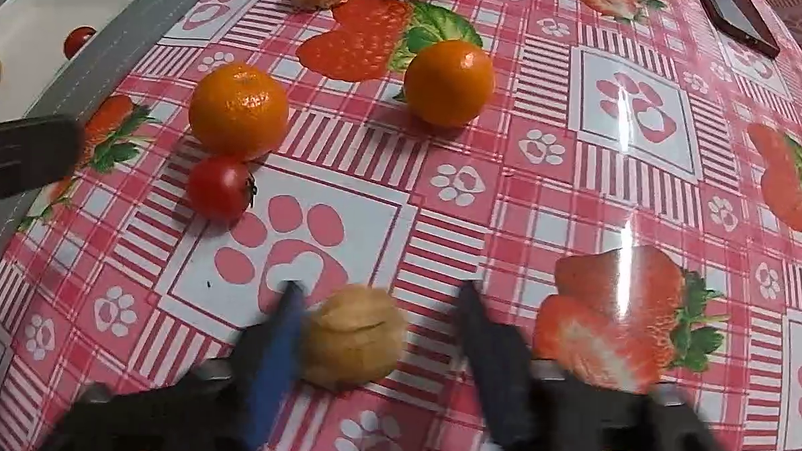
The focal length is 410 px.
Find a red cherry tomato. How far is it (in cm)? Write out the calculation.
Pixel: (220, 187)
Edge pixels: (209, 219), (232, 158)
Size in the image = sqrt((232 - 209)**2 + (219 - 158)**2) = 65 px
True size ~ 2.2 cm
Depth = focal length * true size / size in the image = 410 * 2.2 / 65 = 13.9 cm
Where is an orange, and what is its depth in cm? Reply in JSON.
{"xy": [239, 111], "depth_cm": 13.5}
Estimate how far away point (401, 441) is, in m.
0.10
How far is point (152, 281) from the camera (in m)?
0.13
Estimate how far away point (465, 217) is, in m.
0.14
